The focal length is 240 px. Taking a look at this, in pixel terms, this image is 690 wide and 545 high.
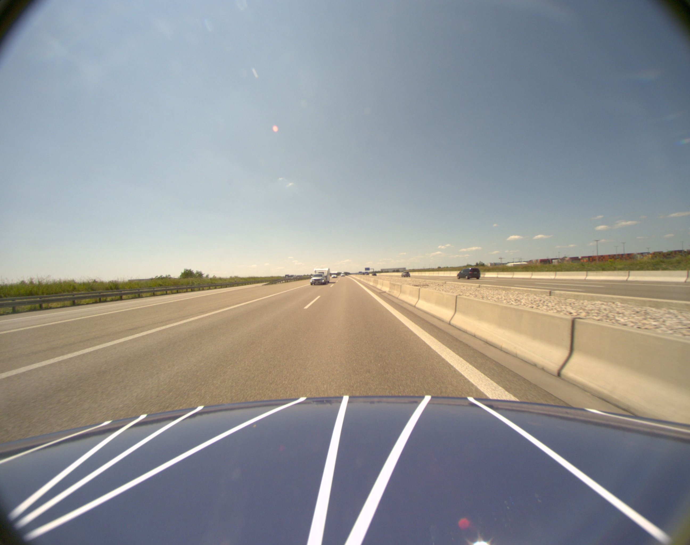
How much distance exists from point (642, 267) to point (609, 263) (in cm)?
374

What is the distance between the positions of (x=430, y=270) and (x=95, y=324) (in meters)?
77.9

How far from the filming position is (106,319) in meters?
10.1

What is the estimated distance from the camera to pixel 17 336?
7437 mm

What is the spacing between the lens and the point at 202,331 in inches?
292

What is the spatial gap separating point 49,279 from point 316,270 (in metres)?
27.6

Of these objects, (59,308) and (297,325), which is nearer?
(297,325)

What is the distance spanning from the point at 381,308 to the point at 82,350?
9496mm

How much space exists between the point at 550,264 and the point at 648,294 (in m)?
24.7

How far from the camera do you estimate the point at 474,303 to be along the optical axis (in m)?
6.55

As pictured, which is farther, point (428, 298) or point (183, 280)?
point (183, 280)

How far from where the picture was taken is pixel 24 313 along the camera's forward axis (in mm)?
14405

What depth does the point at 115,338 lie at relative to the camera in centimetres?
691

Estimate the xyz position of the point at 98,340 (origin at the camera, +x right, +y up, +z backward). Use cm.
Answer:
(-687, -181, -671)

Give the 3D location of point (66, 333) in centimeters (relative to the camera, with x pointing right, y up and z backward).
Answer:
(-878, -183, -760)

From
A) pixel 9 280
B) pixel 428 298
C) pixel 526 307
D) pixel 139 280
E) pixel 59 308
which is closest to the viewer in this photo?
pixel 526 307

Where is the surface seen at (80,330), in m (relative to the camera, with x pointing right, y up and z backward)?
(-8.77, -1.83, -7.99)

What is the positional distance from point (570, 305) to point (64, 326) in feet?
52.6

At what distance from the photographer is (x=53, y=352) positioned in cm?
570

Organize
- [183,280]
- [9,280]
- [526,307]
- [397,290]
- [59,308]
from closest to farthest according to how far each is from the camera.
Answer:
[526,307] < [397,290] < [59,308] < [9,280] < [183,280]

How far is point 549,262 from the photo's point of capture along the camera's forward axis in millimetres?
33152

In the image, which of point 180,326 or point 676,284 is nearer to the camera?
point 180,326

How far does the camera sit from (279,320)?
29.6 ft
